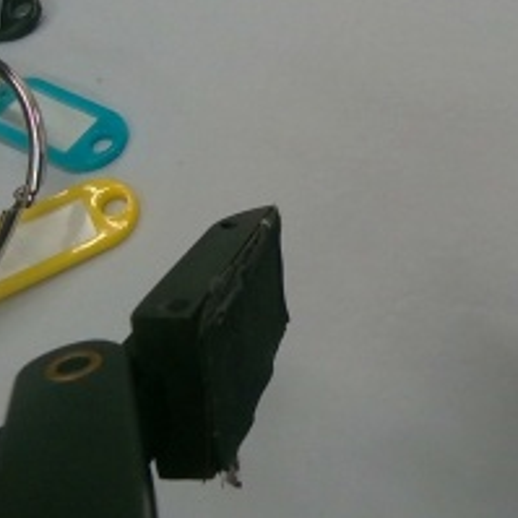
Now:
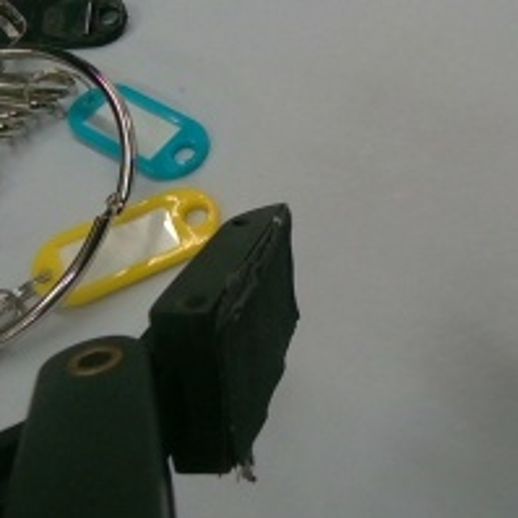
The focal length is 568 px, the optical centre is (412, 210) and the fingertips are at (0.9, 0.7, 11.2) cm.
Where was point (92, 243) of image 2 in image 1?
out of view
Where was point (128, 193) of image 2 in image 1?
[38, 186]
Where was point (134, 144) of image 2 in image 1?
[44, 138]
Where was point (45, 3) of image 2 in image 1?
out of view
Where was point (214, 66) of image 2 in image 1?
[133, 55]
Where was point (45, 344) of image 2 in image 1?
out of view
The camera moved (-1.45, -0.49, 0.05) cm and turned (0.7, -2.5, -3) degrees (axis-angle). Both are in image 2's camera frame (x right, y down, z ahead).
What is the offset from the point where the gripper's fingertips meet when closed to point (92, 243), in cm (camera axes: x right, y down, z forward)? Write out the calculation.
In image 1: out of view, so can't triangulate
Depth ≈ 14.0 cm
Right of the camera = (x - centre x) × depth / focal length = (92 - 412) × 14.0 / 568 = -7.9 cm
Down from the camera = (y - centre y) × depth / focal length = (243 - 210) × 14.0 / 568 = 0.8 cm
From the fingertips = (right, down, depth) - fingertips = (-7.9, 0.8, 14.0) - (0.9, 0.7, 11.2) = (-8.8, 0.1, 2.8) cm
Between the fingers? no
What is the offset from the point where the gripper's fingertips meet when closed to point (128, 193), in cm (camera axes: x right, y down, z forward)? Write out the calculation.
In image 1: (38, 186)
Lens distortion: small
Without the rotation = (38, 186) rotated by (-0.7, 2.5, 3) degrees = (74, 175)
Shift in x = 74 - 128 = -54 px
Pixels from centre = 74 - 412 = -338 px
Depth = (focal length × move right - pixels from centre × move ahead) / shift = (568 × (-1.45) - (-338) × 0.05) / (-54) = (-823.6 - (-16.9)) / (-54) = -806.7 / (-54) = 14.9 cm
Right of the camera = (x - centre x) × depth / focal length = (128 - 412) × 14.9 / 568 = -7.5 cm
Down from the camera = (y - centre y) × depth / focal length = (193 - 210) × 14.9 / 568 = -0.4 cm
From the fingertips = (right, down, depth) - fingertips = (-7.5, -0.4, 14.9) - (0.9, 0.7, 11.2) = (-8.4, -1.1, 3.7) cm
Between the fingers? no
